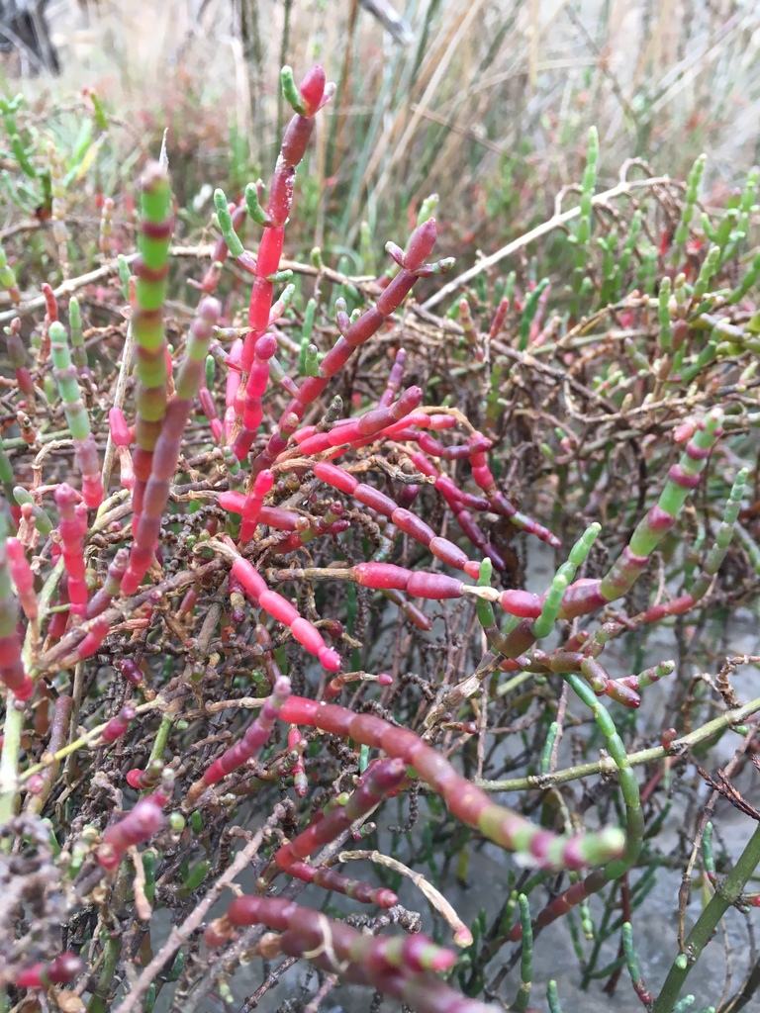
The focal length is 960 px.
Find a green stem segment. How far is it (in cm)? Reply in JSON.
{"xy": [150, 326], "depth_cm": 14.4}
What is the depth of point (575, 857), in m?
0.122
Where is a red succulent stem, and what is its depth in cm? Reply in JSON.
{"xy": [269, 261], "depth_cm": 20.2}
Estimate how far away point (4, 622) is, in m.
0.159
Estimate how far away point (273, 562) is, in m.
0.232
